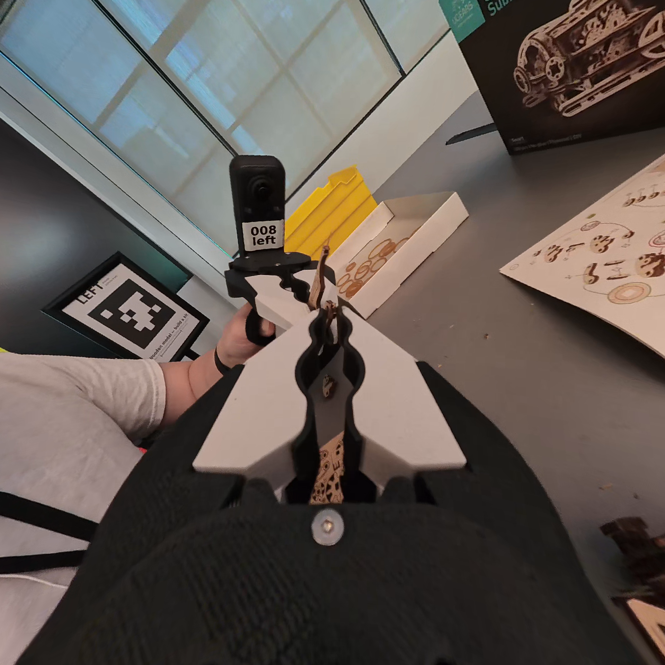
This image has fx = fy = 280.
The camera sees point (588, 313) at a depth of 16.4 centimetres.
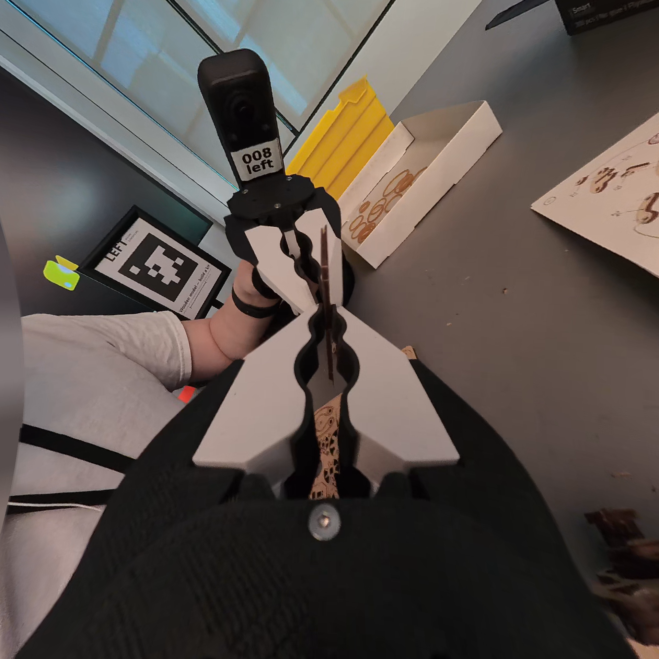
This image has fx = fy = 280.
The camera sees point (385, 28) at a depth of 204.3 centimetres.
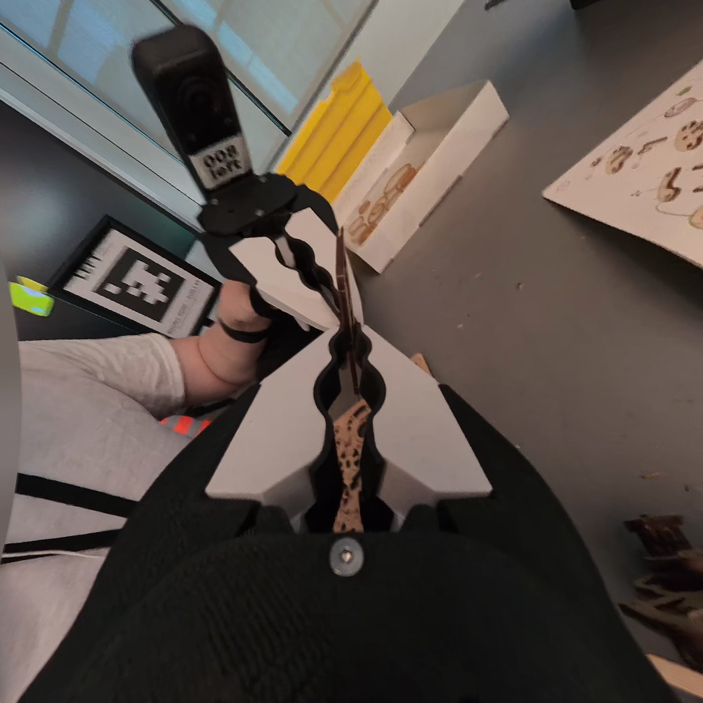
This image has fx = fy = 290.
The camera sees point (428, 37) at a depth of 210.4 centimetres.
